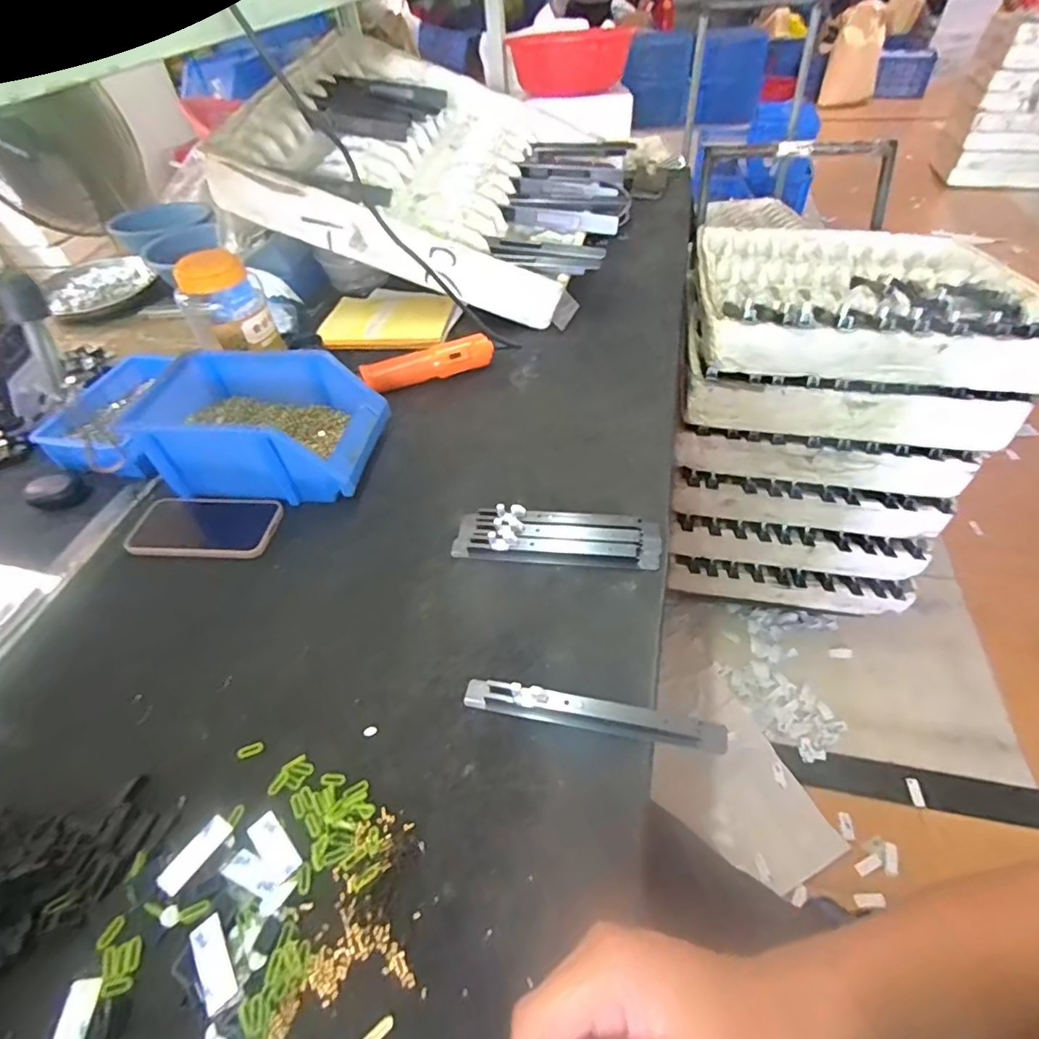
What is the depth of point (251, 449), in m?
0.606
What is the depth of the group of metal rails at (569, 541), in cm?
57.5
